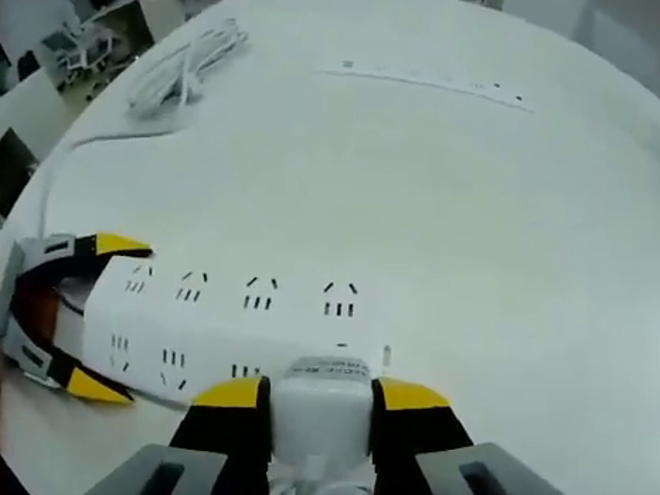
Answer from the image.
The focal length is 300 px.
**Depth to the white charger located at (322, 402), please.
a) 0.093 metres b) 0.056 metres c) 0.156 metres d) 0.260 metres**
a

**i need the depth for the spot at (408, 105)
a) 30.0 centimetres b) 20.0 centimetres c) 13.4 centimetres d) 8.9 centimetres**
a

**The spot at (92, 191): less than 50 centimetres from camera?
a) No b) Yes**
b

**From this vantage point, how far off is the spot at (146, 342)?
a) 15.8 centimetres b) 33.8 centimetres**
a

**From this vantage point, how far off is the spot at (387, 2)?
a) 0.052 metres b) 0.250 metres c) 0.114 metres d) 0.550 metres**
d

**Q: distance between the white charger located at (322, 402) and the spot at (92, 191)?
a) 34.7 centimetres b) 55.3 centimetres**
a

